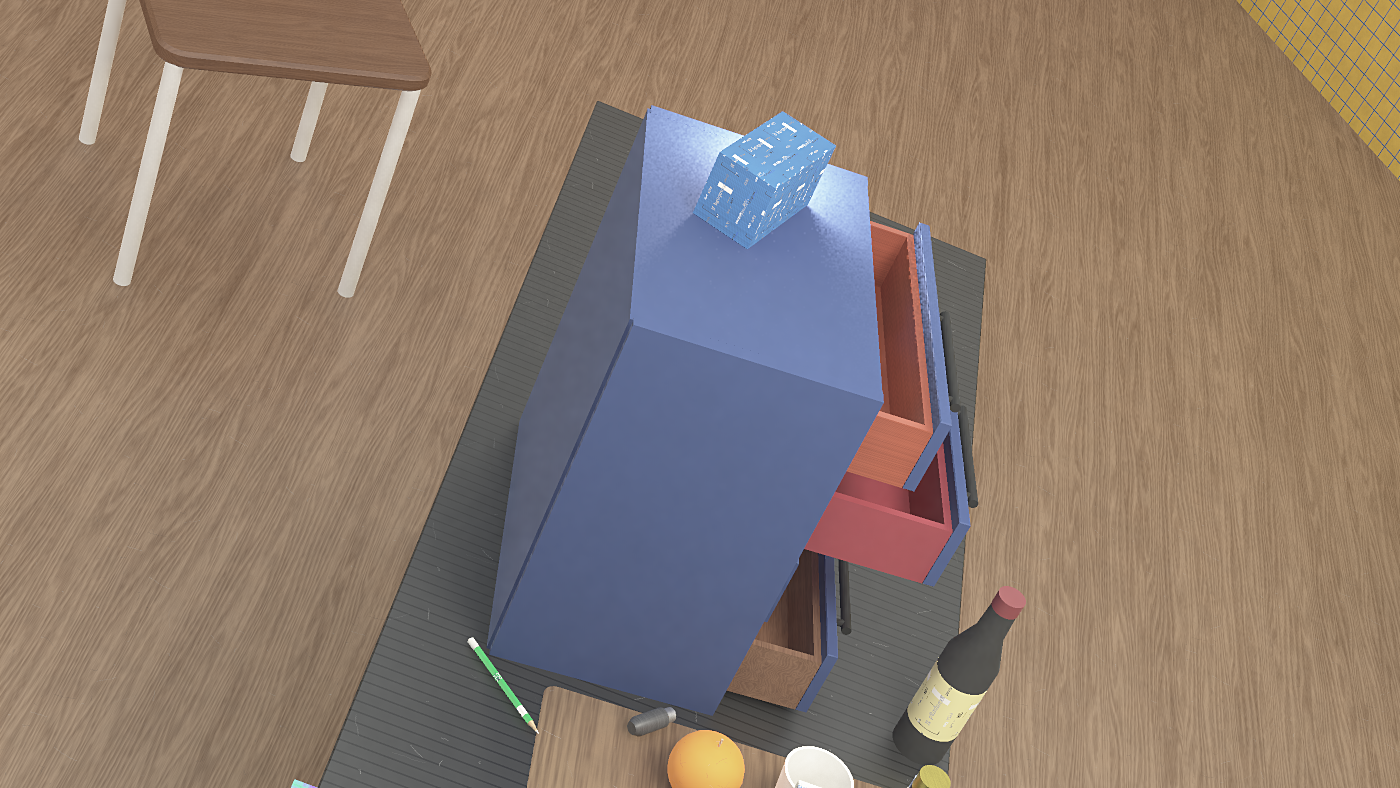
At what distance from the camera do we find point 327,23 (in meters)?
3.33

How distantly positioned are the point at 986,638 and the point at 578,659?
0.41 metres

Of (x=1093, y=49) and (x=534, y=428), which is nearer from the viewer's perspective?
(x=534, y=428)

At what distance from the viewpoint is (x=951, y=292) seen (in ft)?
9.70

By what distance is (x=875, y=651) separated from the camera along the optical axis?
91.58 inches

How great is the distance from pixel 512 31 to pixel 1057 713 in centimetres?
192.4

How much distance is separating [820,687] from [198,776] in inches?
38.51

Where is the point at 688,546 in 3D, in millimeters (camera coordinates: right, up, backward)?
(-11, -147, -2016)

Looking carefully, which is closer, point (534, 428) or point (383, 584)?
point (534, 428)

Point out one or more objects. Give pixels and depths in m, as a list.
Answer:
- bottle (957, 683): 2.144 m
- box (763, 179): 1.973 m

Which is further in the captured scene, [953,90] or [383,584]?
[953,90]

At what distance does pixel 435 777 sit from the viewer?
77.56 inches

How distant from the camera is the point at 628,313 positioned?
73.86 inches

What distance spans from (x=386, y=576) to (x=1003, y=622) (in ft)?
4.18

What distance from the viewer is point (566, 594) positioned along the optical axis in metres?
2.06

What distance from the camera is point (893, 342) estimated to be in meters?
2.14

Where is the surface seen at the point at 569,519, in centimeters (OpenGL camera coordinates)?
(-12.4, -12.0, -199.8)

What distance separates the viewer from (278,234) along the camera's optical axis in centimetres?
364.7
